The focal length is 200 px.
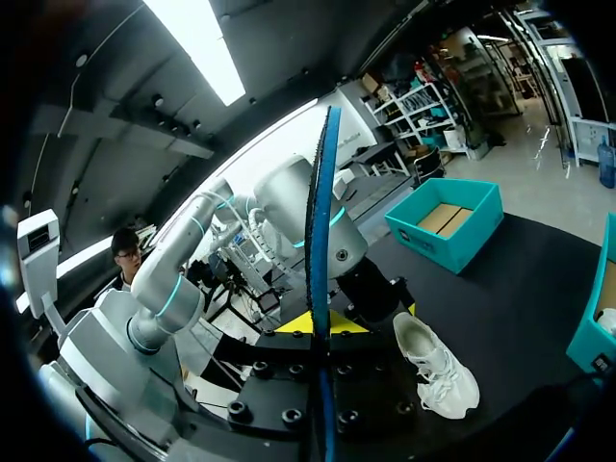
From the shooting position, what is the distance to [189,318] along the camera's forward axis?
0.329 m

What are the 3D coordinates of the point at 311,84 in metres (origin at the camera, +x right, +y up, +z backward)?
(-0.302, 3.815, -4.005)

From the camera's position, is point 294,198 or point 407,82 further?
point 407,82

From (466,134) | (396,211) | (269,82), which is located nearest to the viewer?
(396,211)

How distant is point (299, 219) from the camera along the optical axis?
27.7 cm

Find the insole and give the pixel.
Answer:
[320, 220]

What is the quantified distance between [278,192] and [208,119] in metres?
4.367

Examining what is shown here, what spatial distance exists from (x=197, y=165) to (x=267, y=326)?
427.5 cm

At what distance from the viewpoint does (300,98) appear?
409.9cm

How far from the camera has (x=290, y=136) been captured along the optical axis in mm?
4429

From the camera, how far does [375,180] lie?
182.5 centimetres

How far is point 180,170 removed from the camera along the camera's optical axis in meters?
3.995

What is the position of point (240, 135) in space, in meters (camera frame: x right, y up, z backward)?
(-1.991, 2.430, -4.112)

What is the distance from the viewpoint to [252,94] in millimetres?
3477

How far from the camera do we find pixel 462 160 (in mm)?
2666

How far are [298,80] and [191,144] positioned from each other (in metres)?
3.048

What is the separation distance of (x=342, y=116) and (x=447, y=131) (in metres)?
2.744

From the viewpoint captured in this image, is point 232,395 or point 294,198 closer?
point 294,198
